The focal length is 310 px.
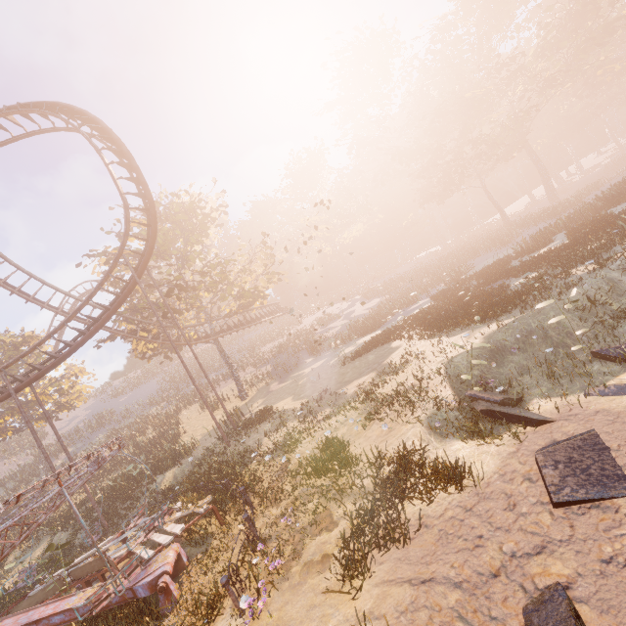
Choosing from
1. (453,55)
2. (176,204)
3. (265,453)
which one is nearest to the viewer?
(265,453)

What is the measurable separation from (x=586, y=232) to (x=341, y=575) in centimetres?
2043

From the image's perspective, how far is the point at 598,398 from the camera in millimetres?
6637

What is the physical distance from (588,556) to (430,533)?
235 cm

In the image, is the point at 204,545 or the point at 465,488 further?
the point at 204,545

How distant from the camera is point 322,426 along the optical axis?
1291cm

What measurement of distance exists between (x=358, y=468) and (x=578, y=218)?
99.9 ft

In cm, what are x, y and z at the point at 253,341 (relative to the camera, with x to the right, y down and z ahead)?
(-1023, 499, 5409)

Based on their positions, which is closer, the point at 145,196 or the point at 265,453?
the point at 265,453

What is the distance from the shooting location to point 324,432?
12281 millimetres

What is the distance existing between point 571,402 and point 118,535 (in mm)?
15947

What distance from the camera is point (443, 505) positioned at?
619 centimetres

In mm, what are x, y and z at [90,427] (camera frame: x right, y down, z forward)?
(-31592, 16317, 44438)

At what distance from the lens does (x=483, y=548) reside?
16.1ft

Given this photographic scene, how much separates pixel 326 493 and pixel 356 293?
47.5 metres

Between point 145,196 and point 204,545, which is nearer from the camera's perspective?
point 204,545

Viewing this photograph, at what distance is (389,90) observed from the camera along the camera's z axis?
5306cm

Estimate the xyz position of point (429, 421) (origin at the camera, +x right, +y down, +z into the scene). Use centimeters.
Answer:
(325, 301, 870)

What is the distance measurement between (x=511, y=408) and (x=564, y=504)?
3150 millimetres

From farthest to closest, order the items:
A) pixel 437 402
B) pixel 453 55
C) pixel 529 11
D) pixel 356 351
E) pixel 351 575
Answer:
pixel 529 11 → pixel 453 55 → pixel 356 351 → pixel 437 402 → pixel 351 575

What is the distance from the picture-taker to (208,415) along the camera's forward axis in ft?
98.1

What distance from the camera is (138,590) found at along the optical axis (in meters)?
7.50

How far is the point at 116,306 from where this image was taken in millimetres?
17484
